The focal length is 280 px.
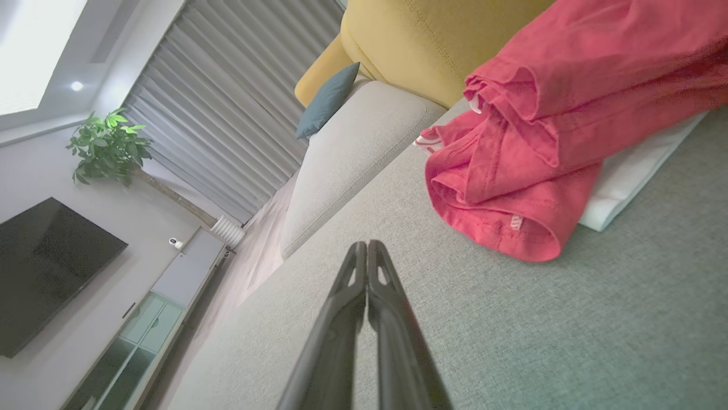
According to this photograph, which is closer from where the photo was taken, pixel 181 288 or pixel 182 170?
pixel 181 288

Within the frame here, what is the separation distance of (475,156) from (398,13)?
43.5cm

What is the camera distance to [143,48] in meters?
3.045

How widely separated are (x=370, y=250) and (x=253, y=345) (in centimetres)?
33.6

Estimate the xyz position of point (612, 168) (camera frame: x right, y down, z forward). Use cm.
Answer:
(14.4, -3.5, 15.8)

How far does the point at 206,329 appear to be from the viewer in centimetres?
213.2

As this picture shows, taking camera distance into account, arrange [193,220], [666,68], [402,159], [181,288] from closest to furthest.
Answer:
[666,68] < [402,159] < [181,288] < [193,220]

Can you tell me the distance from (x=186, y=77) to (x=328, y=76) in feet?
6.415

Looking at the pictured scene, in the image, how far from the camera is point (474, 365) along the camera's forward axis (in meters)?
0.155

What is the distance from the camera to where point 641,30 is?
0.140 meters

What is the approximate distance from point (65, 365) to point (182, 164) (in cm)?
274.3

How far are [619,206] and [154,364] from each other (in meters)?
2.631

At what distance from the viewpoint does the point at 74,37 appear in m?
2.375

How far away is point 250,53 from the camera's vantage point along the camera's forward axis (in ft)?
10.622

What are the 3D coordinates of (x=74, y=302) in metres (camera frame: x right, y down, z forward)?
(-2.177, 0.561, 2.006)

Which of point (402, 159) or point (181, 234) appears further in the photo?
point (181, 234)

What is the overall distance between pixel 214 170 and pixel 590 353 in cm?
440.8

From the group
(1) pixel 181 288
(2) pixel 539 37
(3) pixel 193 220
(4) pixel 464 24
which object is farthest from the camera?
(3) pixel 193 220

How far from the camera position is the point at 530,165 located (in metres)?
0.168

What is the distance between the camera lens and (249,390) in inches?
11.99

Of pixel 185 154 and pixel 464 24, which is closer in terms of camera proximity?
pixel 464 24

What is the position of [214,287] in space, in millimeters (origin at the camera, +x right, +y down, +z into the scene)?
(-1564, 624, 2901)

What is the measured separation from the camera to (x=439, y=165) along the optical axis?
0.213 metres
